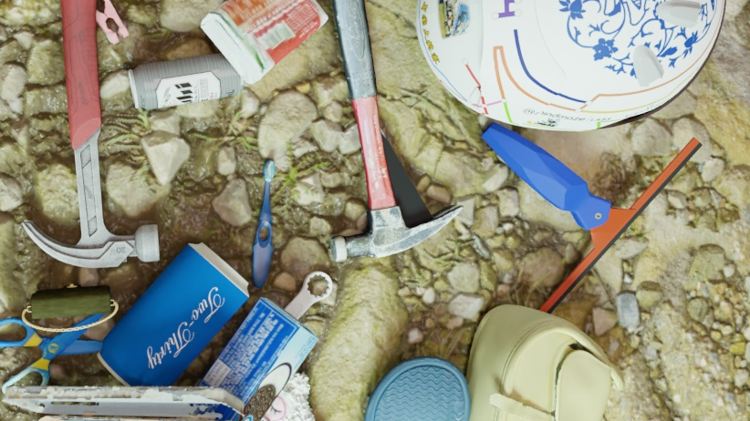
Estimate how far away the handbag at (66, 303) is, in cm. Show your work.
Edges: (20, 317), (117, 303)
Physical span ≈ 8.7 cm
Apparent span = √((117 − 20)² + (317 − 303)²) = 98 px
Focal length ≈ 840 px
Distance = focal length × physical span / apparent span = 840 × 8.7 / 98 = 74.6 cm
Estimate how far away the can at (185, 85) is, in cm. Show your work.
Edges: (131, 89), (238, 73)
Physical span ≈ 10.6 cm
Apparent span = √((238 − 131)² + (89 − 73)²) = 108 px
Distance = focal length × physical span / apparent span = 840 × 10.6 / 108 = 82.4 cm
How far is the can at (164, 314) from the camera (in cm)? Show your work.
Edges: (225, 261), (120, 381)
Physical span ≈ 15.3 cm
Apparent span = √((225 − 120)² + (381 − 261)²) = 159 px
Distance = focal length × physical span / apparent span = 840 × 15.3 / 159 = 80.8 cm
